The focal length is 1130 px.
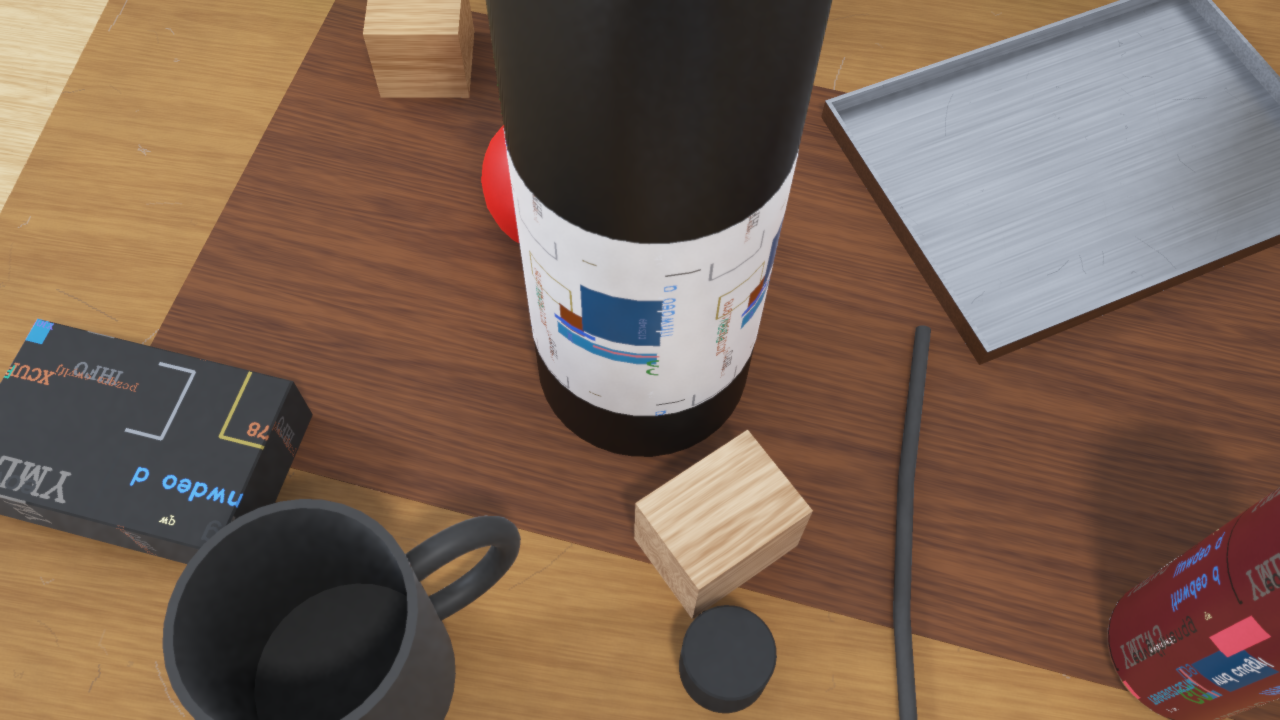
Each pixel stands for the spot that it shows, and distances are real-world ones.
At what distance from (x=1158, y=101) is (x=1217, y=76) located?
3.6 cm

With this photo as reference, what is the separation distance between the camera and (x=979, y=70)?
0.543 meters

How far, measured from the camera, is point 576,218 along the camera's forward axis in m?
0.312

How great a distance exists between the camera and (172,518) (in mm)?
403

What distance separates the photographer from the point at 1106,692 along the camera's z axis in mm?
412

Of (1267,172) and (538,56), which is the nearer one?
(538,56)

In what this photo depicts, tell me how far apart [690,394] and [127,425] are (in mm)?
210

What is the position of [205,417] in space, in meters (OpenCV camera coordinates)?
(-0.162, 0.022, 0.421)

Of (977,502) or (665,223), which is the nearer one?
(665,223)

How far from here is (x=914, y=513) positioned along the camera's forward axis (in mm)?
442

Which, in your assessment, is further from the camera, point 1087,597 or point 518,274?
point 518,274

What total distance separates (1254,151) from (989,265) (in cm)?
14.7

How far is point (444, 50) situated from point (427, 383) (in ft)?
0.506

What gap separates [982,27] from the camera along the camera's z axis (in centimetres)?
56.0

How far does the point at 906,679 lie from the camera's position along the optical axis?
406mm

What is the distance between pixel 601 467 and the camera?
1.473ft

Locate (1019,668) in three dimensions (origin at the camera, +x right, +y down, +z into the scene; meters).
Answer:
(0.140, 0.114, 0.416)
